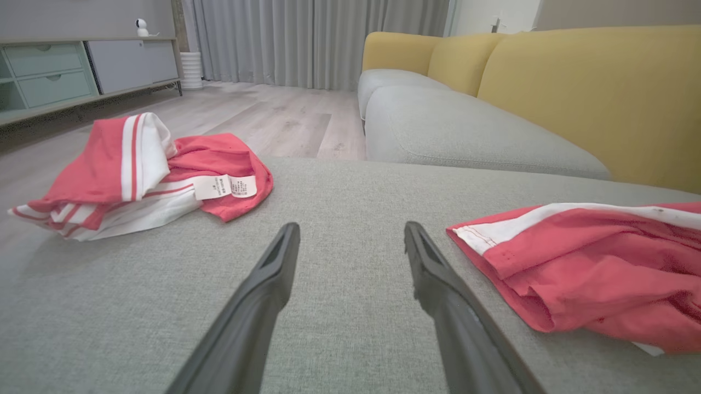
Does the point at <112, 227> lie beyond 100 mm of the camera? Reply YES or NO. YES
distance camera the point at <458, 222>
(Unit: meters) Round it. 0.28 m
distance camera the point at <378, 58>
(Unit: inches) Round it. 100 in
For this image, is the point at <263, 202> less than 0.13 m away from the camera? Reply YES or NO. NO
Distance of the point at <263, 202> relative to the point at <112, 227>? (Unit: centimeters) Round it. 14 cm
